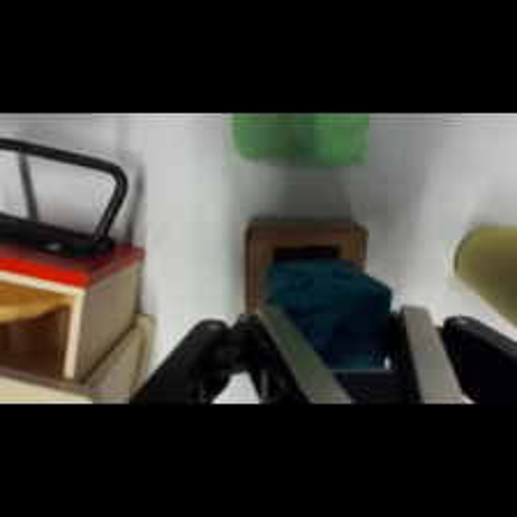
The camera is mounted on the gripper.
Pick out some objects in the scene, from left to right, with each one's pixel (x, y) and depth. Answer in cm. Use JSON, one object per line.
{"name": "black metal handle", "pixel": [118, 197], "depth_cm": 19.5}
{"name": "brown wooden box", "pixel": [345, 238], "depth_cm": 20.2}
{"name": "yellow cylinder", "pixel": [485, 261], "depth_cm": 20.3}

